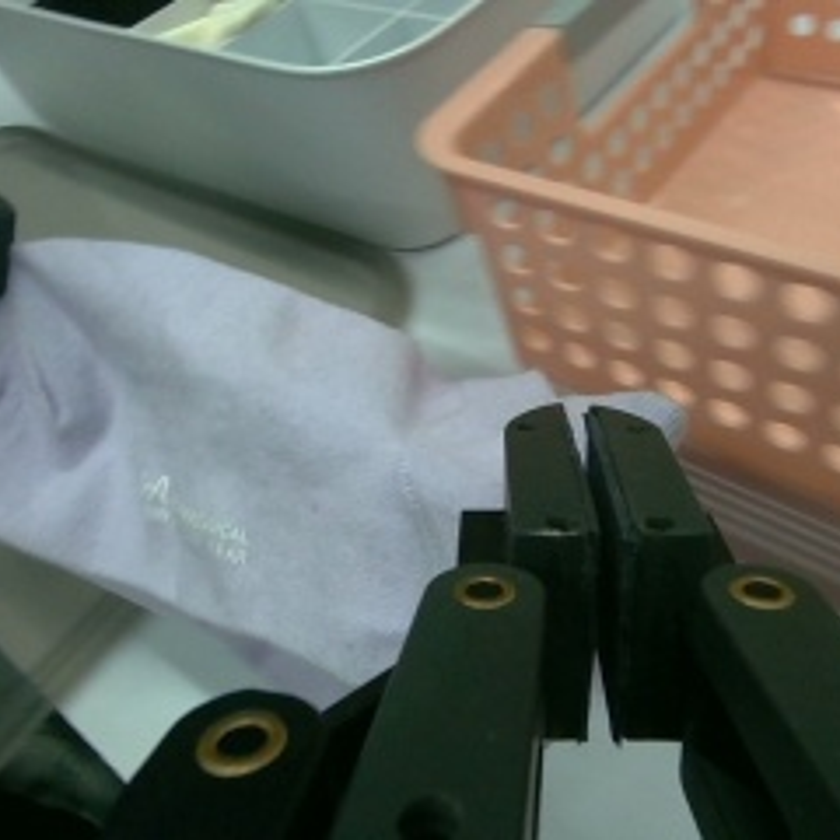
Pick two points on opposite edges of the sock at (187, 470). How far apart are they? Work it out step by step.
Real size ≈ 7.8 cm
Opposite edges: (123, 594), (286, 284)
Size in the image = √((286 - 123)² + (594 - 284)²) = 350 px
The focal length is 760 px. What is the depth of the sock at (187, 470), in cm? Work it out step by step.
Depth = focal length · real size / size in the image = 760 · 7.8 / 350 = 16.9 cm
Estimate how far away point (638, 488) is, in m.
0.09
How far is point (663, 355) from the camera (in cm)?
19.1
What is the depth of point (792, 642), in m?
0.06
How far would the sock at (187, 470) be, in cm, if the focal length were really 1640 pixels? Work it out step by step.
Depth = focal length · real size / size in the image = 1640 · 7.8 / 350 = 36.5 cm
